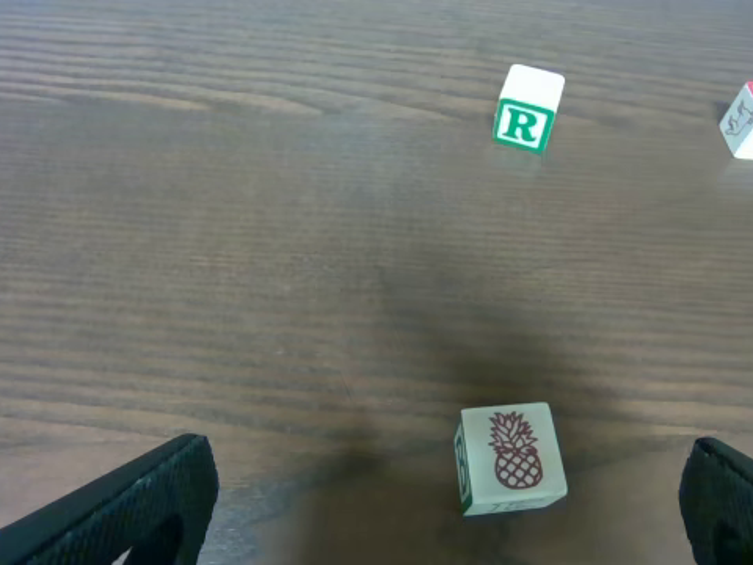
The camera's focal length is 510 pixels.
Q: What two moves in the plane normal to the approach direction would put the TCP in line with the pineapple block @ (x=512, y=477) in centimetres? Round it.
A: 2 cm right, then 5 cm down
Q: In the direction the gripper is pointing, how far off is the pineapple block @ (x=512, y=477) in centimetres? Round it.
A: around 4 cm
